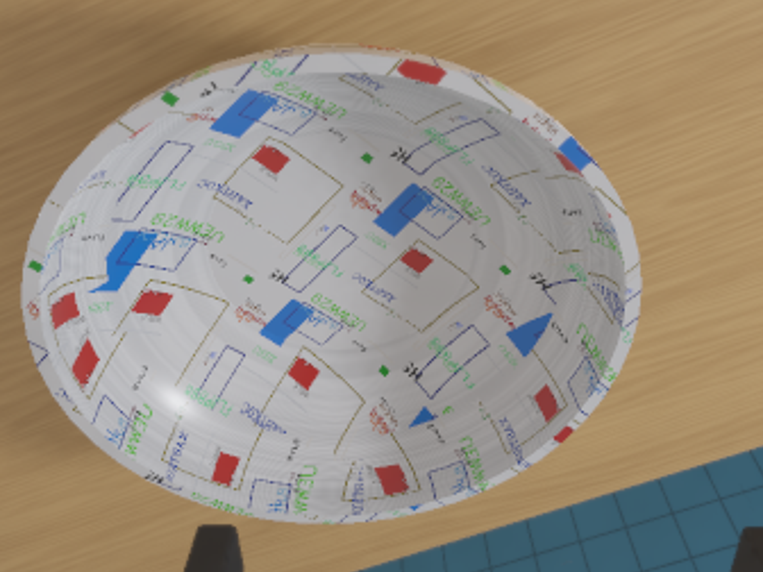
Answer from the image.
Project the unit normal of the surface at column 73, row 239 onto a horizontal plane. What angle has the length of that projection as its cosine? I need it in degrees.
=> 26°
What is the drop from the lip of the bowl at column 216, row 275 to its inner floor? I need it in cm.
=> 4.2 centimetres
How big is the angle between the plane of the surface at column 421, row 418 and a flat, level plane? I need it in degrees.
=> 44°
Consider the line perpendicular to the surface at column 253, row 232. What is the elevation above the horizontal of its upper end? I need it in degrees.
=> 90°
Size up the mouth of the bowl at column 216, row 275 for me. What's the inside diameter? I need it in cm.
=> 15.8 centimetres
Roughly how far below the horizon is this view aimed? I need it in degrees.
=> 51°
